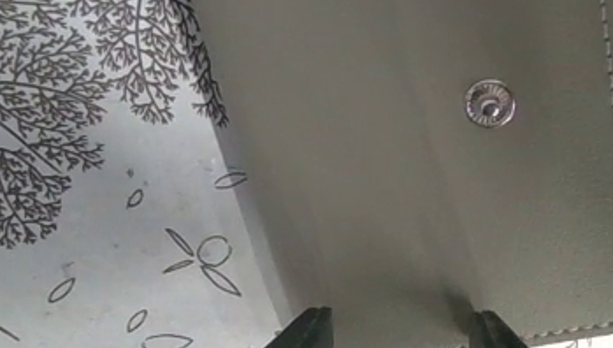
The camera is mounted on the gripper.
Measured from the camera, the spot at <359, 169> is 14.1 cm away.
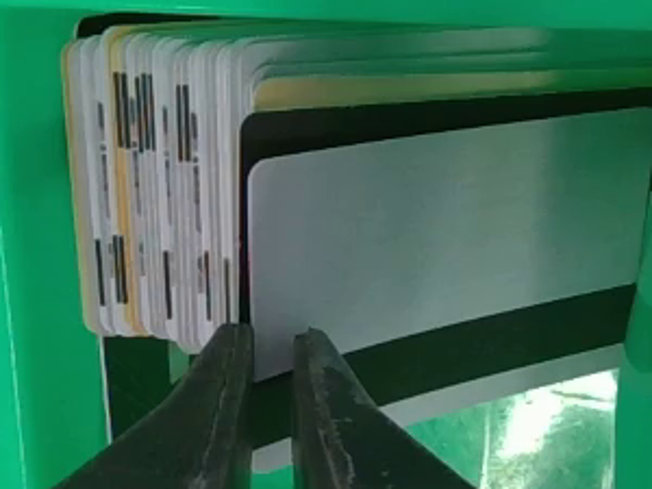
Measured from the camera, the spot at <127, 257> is 15.5 cm away.
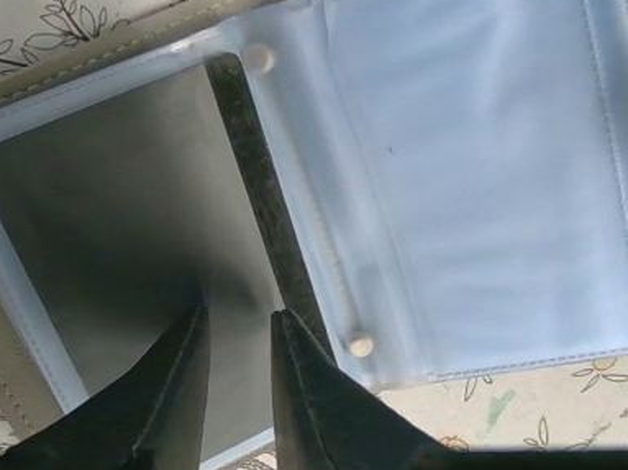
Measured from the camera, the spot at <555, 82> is 14.8 cm away.
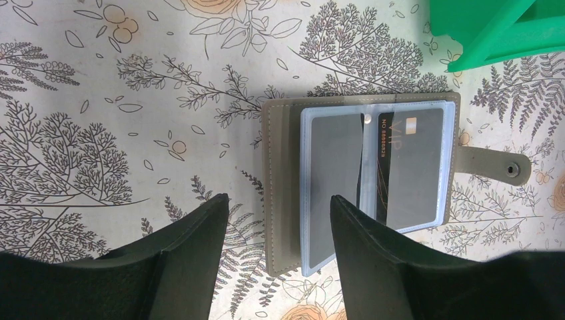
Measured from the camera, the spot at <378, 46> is 18.6 cm away.
